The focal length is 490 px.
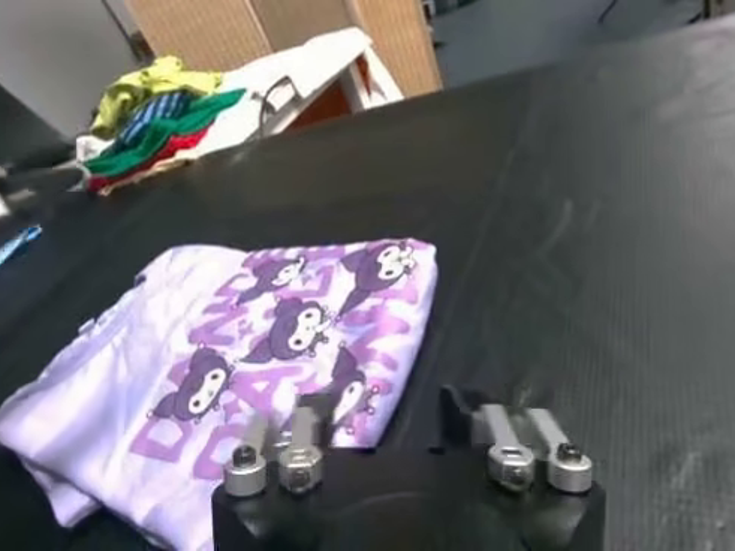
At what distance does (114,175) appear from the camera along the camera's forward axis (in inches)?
32.97

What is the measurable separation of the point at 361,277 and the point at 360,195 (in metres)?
0.176

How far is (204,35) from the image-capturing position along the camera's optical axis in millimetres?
2232

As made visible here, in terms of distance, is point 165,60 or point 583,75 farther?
point 165,60

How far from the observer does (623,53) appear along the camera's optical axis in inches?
17.18

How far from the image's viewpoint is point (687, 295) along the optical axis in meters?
0.223

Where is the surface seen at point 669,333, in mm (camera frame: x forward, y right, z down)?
(212, 131, 25)

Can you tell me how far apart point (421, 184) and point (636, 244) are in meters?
0.184

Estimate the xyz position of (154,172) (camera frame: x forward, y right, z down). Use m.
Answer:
(0.808, -0.349, -0.168)

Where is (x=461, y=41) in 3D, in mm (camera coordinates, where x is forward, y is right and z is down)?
(3592, 685, -1698)

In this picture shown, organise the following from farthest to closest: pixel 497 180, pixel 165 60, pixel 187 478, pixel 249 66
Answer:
pixel 249 66, pixel 165 60, pixel 497 180, pixel 187 478

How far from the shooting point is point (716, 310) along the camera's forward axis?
8.33 inches

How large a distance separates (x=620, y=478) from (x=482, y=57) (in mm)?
3337

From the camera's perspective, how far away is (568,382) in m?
0.214

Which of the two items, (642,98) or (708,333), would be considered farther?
(642,98)

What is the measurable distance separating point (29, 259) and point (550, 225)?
76.9 centimetres

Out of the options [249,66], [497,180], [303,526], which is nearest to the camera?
[303,526]

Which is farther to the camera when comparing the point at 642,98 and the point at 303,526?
the point at 642,98

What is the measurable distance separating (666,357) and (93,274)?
1.883 feet

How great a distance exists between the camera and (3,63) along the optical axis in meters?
3.119

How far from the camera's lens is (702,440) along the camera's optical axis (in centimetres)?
17.4

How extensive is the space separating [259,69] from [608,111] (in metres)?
0.970

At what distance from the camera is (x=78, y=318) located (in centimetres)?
49.2
